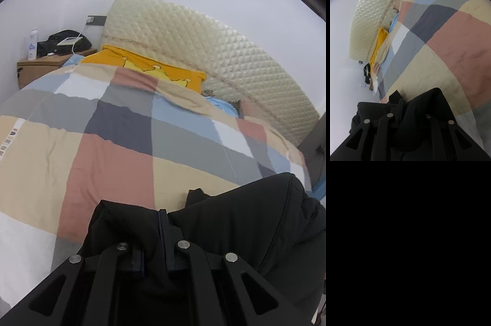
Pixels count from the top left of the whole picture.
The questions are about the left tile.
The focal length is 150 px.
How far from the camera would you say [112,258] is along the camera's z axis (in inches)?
2.43

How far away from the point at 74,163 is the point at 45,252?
17.9cm

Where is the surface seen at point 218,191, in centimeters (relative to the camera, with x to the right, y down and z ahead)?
(14.3, 7.2, 37.5)

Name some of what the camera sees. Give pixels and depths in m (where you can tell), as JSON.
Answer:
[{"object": "orange pillow", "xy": [147, 67], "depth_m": 0.617}, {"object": "large black garment", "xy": [249, 221]}, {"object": "wooden nightstand", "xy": [39, 65]}, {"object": "cream quilted headboard", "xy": [217, 55], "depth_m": 0.714}]

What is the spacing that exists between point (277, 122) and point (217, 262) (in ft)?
4.054

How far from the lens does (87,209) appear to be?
8.95 inches

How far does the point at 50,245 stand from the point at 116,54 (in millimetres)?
831

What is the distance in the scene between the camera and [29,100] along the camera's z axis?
0.320 metres

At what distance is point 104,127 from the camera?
0.363 meters

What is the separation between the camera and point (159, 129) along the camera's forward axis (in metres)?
0.444

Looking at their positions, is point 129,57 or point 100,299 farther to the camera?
point 129,57

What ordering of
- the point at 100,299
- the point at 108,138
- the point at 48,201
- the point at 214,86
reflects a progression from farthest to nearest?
the point at 214,86
the point at 108,138
the point at 48,201
the point at 100,299

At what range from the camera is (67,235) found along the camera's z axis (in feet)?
0.602

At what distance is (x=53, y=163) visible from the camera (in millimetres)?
249

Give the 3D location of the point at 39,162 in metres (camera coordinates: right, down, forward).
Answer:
(-0.245, -0.007, 0.236)

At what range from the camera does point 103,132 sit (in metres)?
0.353

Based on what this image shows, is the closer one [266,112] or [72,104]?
[72,104]

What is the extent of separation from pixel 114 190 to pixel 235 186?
337 millimetres
